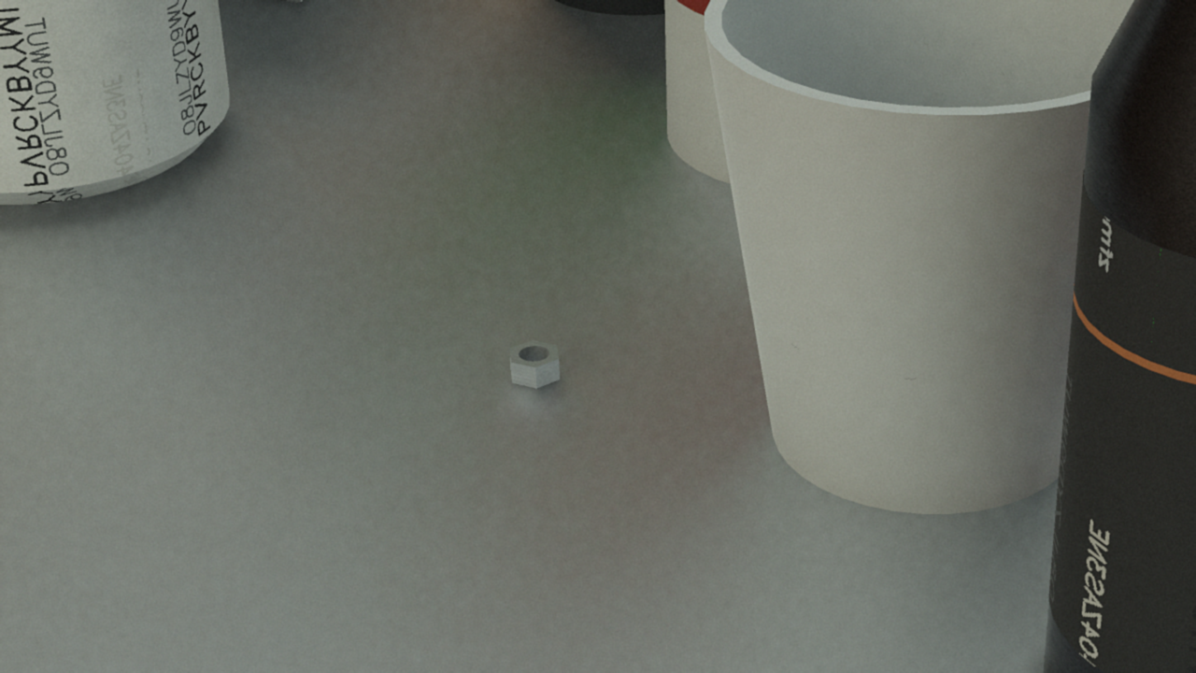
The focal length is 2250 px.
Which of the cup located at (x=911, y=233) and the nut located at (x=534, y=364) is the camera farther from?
nut
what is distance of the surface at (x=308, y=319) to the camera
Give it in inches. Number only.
18.8
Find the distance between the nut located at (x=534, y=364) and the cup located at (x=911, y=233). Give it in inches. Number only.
4.1
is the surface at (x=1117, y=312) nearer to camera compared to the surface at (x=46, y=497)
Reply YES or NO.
YES
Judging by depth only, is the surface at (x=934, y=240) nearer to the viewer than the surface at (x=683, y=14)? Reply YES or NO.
YES
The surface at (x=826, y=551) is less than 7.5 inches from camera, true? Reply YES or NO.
NO
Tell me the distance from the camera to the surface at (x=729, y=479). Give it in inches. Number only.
16.5
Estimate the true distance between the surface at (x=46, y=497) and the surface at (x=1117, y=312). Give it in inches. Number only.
8.2
